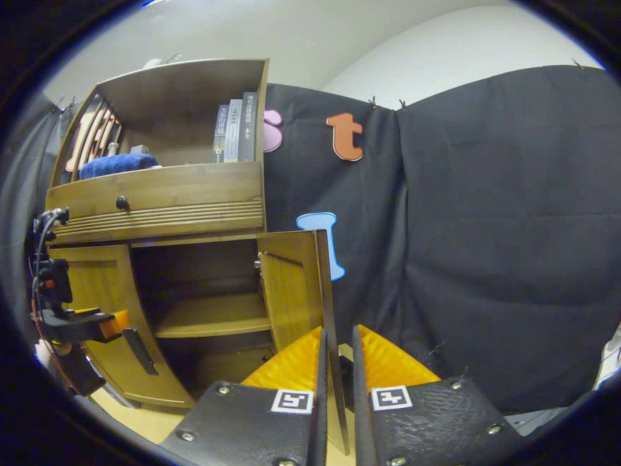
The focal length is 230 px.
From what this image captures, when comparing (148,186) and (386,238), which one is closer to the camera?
(148,186)

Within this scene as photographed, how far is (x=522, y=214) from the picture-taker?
530 mm

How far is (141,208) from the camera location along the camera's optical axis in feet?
1.10

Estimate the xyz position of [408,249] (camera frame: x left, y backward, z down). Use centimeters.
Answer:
(-47.4, -103.0, 9.2)

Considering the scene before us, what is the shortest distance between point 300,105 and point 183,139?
0.52 m

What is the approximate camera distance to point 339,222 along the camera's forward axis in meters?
0.91

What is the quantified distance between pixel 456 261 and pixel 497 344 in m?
0.44

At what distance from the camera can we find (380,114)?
41.47 inches

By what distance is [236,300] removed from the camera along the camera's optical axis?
0.64m

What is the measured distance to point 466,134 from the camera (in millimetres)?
719

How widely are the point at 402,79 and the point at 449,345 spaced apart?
1776 mm

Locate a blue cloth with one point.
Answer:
(117, 164)

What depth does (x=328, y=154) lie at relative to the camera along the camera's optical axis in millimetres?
898

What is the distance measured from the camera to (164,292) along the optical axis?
0.63 meters

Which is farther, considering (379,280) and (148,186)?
(379,280)

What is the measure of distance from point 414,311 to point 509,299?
0.51 meters

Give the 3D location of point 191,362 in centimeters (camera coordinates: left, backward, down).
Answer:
(48.3, -66.3, 56.6)

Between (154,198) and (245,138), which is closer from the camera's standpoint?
(154,198)
